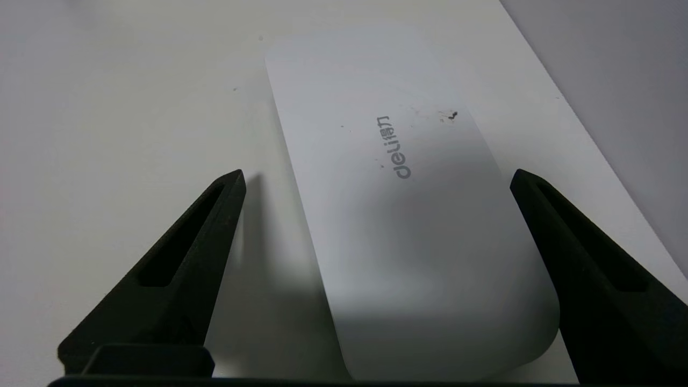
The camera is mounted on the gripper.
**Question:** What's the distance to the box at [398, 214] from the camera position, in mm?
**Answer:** 99 mm

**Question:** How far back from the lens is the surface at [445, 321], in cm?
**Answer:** 9 cm

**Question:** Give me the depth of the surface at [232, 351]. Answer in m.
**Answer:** 0.13 m

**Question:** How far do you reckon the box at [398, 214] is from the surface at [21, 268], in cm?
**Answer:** 15 cm

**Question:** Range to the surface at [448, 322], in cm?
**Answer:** 9 cm

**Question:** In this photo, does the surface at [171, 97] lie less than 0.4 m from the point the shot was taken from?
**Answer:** yes

